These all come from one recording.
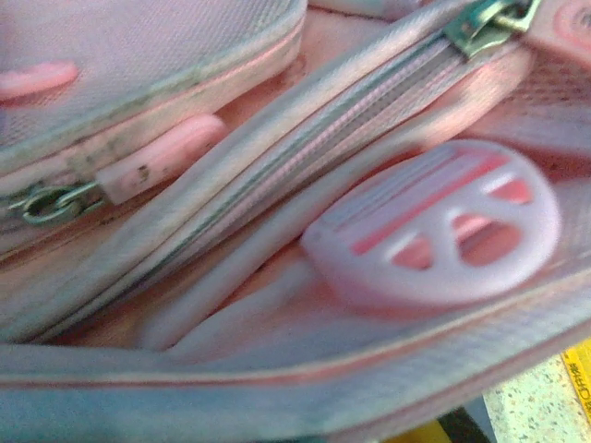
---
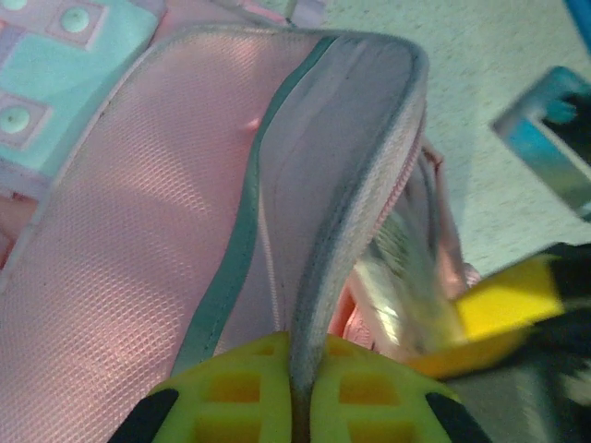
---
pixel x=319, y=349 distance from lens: 7 cm
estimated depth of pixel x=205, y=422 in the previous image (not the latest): 6 cm
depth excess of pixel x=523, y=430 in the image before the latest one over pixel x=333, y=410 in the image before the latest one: 15 cm
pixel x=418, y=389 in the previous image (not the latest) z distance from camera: 5 cm
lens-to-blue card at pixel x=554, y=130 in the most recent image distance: 9 cm
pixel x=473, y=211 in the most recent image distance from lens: 33 cm
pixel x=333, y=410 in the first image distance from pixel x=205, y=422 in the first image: 2 cm
